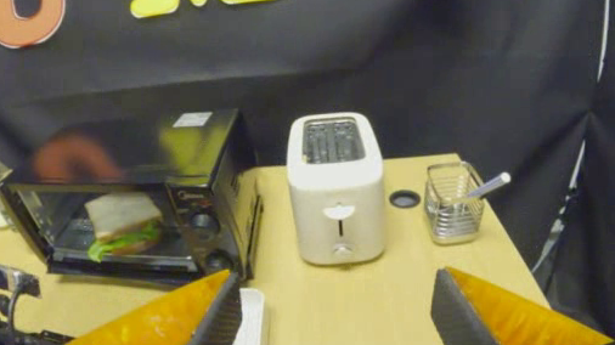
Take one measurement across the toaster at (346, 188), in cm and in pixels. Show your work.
Actual size ≈ 10.8 cm
Edges: (290, 190), (382, 187)
Size in pixels = sqrt((382 - 290)^2 + (190 - 187)^2) = 92 px
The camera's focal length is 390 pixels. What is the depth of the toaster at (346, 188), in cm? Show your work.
Distance = focal length * actual size / size in pixels = 390 * 10.8 / 92 = 45.8 cm
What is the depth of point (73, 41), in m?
0.744
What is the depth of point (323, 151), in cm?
49.7
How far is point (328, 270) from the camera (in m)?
0.481
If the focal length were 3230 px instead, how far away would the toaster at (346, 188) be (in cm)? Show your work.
Distance = focal length * actual size / size in pixels = 3230 * 10.8 / 92 = 379.2 cm
